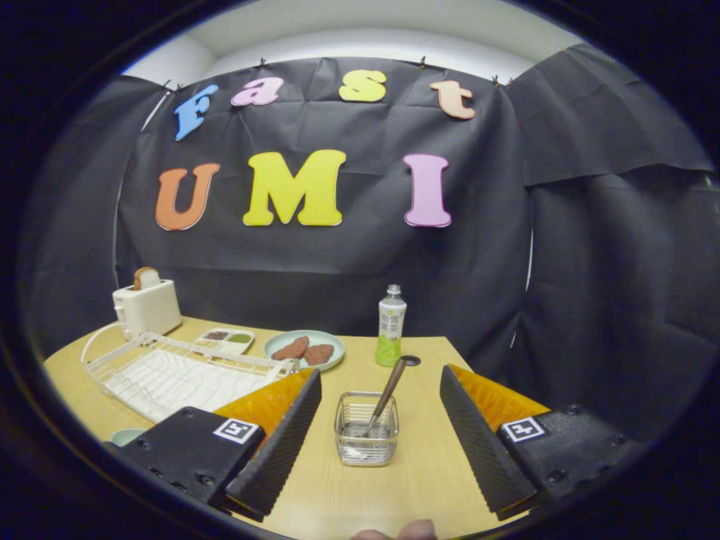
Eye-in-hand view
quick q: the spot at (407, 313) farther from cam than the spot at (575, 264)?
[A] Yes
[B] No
[A] Yes
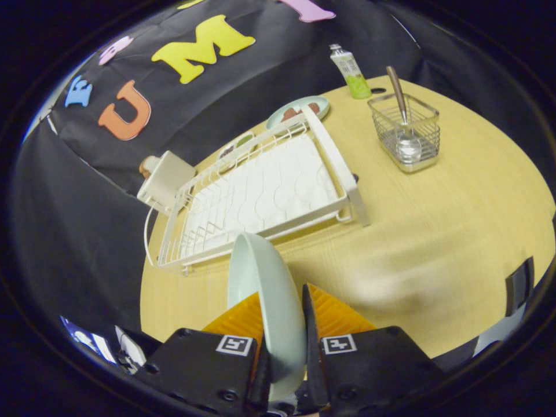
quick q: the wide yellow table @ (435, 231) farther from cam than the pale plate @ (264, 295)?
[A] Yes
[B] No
[A] Yes
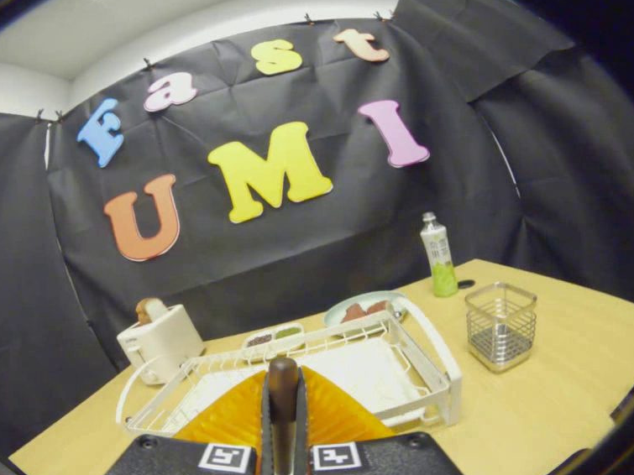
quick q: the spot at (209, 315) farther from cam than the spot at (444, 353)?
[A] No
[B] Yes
[B] Yes
